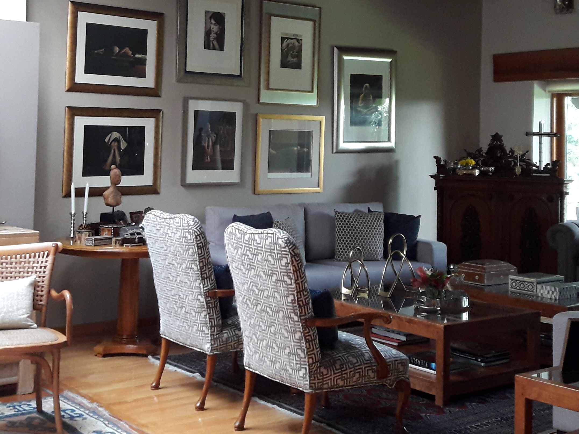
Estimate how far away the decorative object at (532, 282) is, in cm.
633.7
